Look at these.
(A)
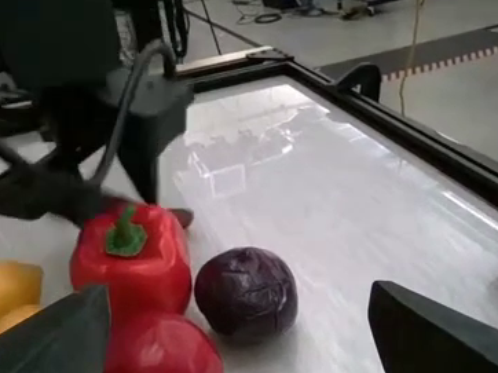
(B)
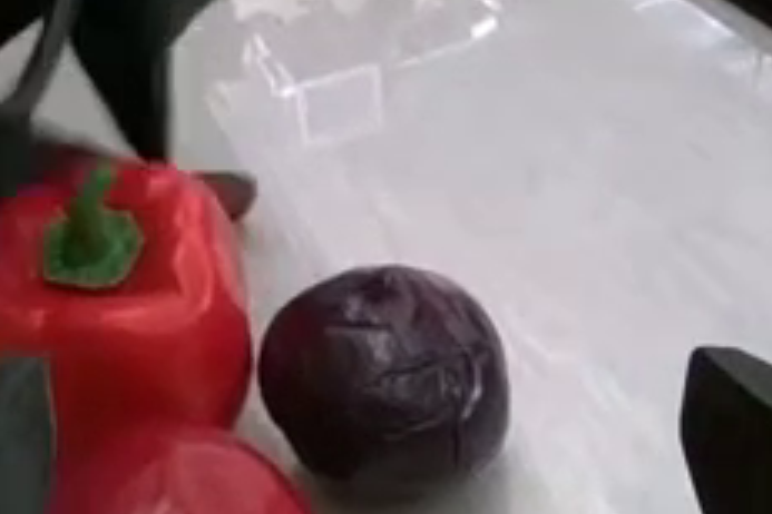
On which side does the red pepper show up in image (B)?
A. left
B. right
A. left
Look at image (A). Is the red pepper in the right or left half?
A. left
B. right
A. left
